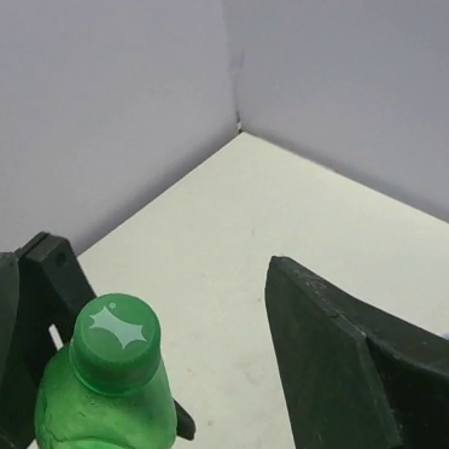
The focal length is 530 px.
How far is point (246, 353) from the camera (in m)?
0.692
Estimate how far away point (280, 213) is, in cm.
86.3
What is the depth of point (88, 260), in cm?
87.6
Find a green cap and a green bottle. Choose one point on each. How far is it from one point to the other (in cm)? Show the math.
Green cap: pixel (117, 333), depth ≈ 18.0 cm
Green bottle: pixel (106, 408), depth ≈ 19.0 cm
Difference across the image ≈ 3.1 cm
Depth difference = 19.0 − 18.0 = 1.0 cm
Total distance = √(difference across the image² + depth difference²) = √(3.1² + 1.0²) = 3.3 cm
